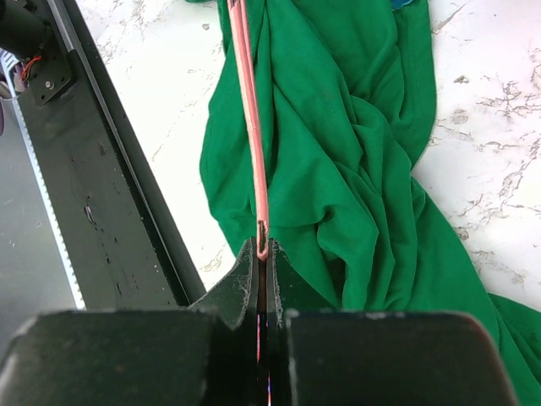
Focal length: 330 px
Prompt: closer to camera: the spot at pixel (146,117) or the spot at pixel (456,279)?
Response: spot at pixel (456,279)

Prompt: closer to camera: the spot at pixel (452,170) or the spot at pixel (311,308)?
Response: spot at pixel (311,308)

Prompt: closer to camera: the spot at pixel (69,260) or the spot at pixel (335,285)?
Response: spot at pixel (335,285)

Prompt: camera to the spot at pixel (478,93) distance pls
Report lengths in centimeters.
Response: 27.0

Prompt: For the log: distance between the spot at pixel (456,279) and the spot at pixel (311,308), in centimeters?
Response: 20.9

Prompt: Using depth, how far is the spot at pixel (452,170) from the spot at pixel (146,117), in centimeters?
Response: 32.9

